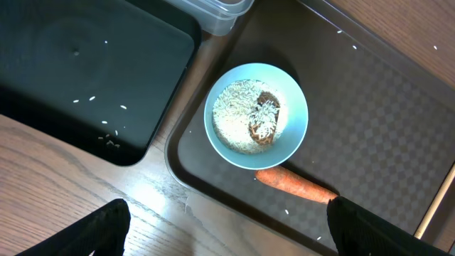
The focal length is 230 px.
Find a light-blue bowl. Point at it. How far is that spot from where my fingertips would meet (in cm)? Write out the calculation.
Where the fingertips would meet: at (226, 210), depth: about 9.5 cm
Light-blue bowl: at (266, 73), depth: about 28.0 cm
Forward = object depth - fingertip depth = 28.0 - 9.5 = 18.5 cm
Right of the fingertips: about 4.6 cm
Down from the fingertips: about -10.0 cm
Distance = sqrt(forward^2 + right^2 + down^2) = sqrt(18.5^2 + 4.6^2 + (-10.0)^2) = 21.5 cm
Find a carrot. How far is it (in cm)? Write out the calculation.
Position in the image: (277, 177)
Opposite edges: (291, 193), (299, 176)
Size in the image = sqrt((299 - 291)^2 + (193 - 176)^2) = 19 px
Physical size: about 2.4 cm
Distance = focal length * physical size / size in the image = 230 * 2.4 / 19 = 29.1 cm
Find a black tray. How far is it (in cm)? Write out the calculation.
Position in the image: (377, 148)
Opposite edges: (268, 226), (373, 35)
Size in the image = sqrt((373 - 268)^2 + (226 - 35)^2) = 218 px
Physical size: about 30.6 cm
Distance = focal length * physical size / size in the image = 230 * 30.6 / 218 = 32.3 cm
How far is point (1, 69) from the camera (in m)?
0.270
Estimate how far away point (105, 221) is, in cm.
7.8
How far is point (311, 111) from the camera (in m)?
0.318
